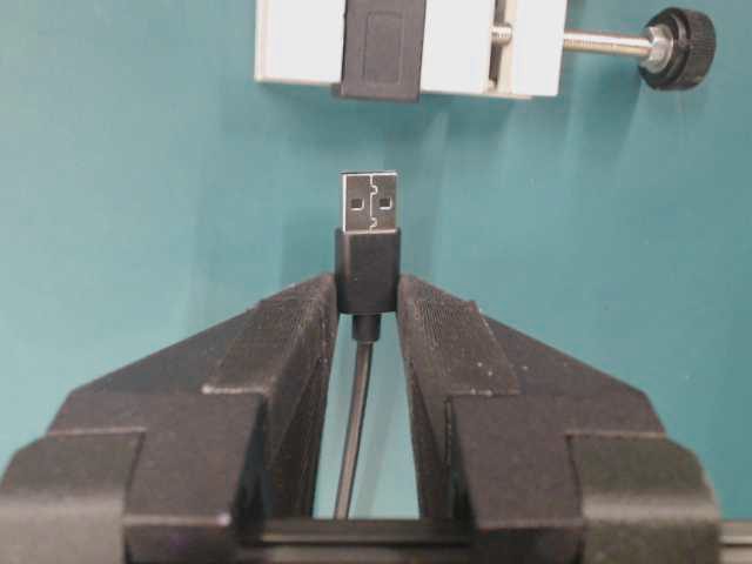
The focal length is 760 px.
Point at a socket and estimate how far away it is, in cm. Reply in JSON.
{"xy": [382, 48], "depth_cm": 20.9}
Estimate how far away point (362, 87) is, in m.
0.211
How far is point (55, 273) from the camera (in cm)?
22.4
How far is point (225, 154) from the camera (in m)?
0.226
